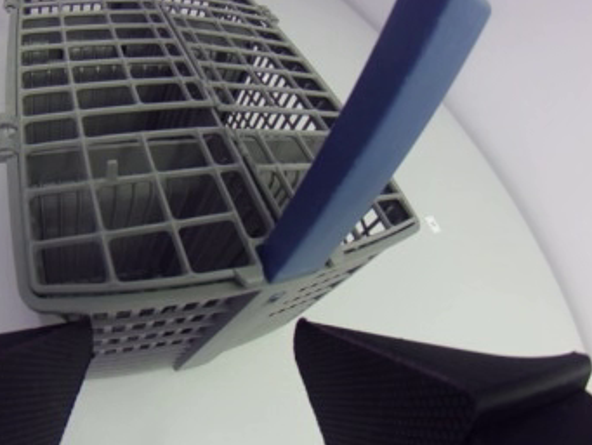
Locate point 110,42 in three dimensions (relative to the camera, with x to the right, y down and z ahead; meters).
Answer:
(-0.075, -0.078, 0.141)

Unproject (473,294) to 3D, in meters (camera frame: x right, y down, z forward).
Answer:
(0.182, 0.069, 0.366)

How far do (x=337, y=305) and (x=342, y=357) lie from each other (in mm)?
190

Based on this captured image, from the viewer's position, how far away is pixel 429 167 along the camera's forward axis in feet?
1.513

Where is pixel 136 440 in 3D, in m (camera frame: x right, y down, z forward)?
(-0.074, 0.110, 0.164)

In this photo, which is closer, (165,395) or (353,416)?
(353,416)

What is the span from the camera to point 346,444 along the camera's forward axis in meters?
0.081

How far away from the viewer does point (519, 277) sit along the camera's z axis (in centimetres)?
44.1

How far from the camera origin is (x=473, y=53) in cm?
57.9

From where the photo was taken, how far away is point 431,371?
0.060 m

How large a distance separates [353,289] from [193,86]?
19.6cm

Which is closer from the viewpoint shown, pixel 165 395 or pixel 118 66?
pixel 118 66

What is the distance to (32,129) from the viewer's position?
0.104 metres

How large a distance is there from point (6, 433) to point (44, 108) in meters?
0.111

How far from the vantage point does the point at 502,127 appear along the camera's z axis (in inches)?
22.38

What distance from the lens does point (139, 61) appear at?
0.466 ft

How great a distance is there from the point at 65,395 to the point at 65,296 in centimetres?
2.6

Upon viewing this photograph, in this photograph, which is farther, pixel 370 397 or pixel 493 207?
pixel 493 207

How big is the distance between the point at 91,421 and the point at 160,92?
158mm

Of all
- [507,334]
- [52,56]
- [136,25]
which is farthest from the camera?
[507,334]

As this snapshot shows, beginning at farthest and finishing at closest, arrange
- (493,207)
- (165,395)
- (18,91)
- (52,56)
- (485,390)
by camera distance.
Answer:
(493,207)
(165,395)
(52,56)
(18,91)
(485,390)

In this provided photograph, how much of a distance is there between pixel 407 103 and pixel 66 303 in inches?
3.62

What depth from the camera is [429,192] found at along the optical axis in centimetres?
42.7
